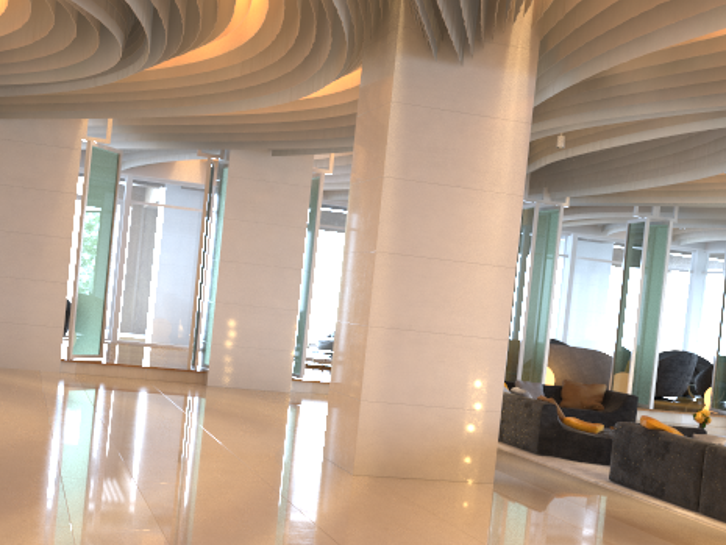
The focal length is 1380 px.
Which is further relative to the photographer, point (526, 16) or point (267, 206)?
point (267, 206)

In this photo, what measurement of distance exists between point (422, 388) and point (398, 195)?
5.33 ft

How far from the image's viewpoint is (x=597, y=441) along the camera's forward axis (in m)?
14.3

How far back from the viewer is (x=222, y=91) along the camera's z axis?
53.1 feet

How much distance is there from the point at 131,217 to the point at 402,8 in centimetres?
1734

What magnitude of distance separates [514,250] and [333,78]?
2.64 m

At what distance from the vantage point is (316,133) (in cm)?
1895

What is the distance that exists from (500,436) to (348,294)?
417 cm

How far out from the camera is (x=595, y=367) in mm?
25097

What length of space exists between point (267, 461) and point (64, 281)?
9.51 metres

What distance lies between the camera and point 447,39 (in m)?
11.8

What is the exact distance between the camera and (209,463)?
11507mm

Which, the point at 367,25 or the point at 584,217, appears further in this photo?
the point at 584,217

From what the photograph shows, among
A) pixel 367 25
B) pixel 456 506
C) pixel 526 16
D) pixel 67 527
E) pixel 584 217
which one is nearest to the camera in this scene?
pixel 67 527

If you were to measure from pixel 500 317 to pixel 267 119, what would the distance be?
8.07 meters

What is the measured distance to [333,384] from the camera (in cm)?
1264

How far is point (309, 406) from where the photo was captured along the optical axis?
18.7 metres

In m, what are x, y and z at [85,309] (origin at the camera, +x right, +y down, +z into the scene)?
(-4.08, 0.58, 21.13)

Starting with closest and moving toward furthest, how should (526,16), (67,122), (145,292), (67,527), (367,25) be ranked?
(67,527) < (526,16) < (367,25) < (67,122) < (145,292)

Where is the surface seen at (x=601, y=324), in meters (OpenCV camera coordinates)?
(5.33, 1.14, 30.61)

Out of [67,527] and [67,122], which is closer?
[67,527]

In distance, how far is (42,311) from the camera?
20646 millimetres

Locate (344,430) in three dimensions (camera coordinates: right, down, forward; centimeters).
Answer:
(-16, 137, 1204)
